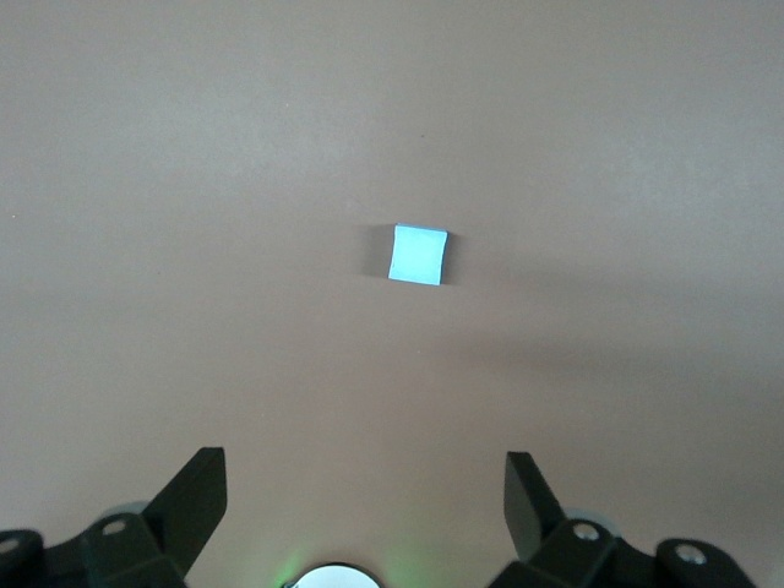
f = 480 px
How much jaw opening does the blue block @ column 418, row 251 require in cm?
That'd be about 6.0 cm.
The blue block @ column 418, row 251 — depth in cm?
58.2 cm.
